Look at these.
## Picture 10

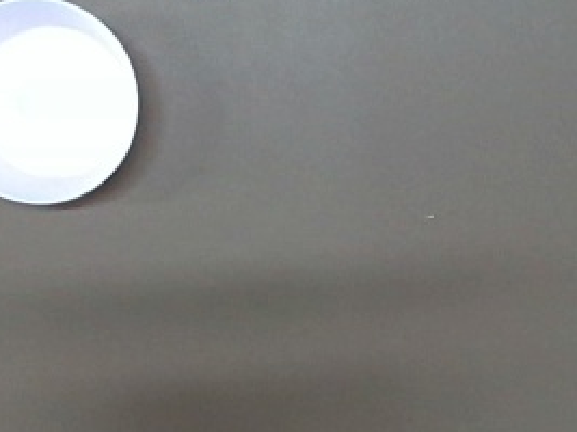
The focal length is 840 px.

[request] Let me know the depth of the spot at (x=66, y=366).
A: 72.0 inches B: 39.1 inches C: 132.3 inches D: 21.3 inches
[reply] D
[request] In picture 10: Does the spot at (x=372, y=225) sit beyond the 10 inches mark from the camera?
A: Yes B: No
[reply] A
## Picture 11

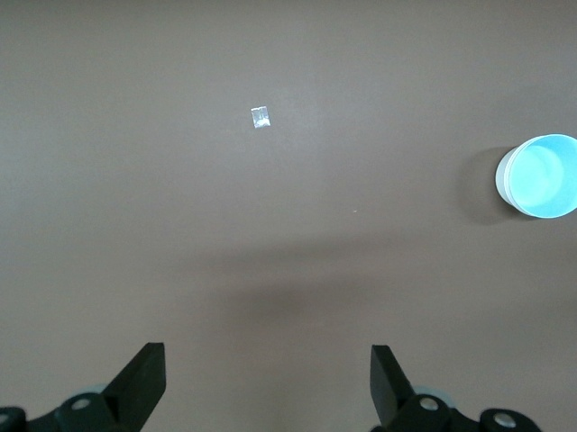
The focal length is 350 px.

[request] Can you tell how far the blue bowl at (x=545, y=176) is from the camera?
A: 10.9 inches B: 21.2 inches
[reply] B
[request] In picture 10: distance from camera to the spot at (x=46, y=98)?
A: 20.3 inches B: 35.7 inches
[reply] A
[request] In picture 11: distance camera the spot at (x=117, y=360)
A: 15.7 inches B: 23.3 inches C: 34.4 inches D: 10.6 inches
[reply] B
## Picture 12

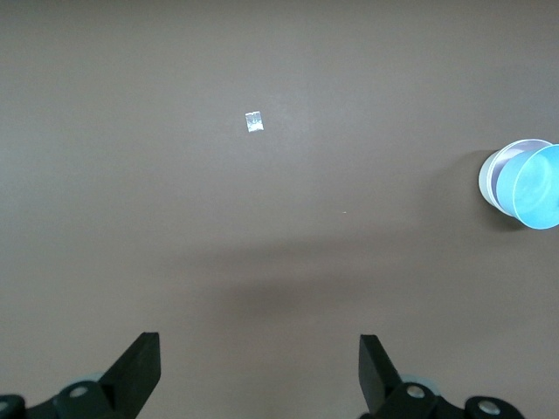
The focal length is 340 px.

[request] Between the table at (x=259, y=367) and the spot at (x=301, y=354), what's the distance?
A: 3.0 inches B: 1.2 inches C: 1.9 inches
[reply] A
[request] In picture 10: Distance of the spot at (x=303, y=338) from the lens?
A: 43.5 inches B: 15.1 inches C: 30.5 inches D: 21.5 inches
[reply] D
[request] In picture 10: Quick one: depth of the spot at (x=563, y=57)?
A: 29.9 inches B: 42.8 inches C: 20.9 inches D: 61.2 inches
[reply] C
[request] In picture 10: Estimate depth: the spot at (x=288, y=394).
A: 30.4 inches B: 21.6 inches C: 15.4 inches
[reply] B
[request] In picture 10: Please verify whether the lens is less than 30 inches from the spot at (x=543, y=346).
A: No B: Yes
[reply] B
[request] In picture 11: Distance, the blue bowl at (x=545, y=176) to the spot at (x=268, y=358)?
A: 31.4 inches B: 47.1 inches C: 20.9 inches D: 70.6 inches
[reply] C
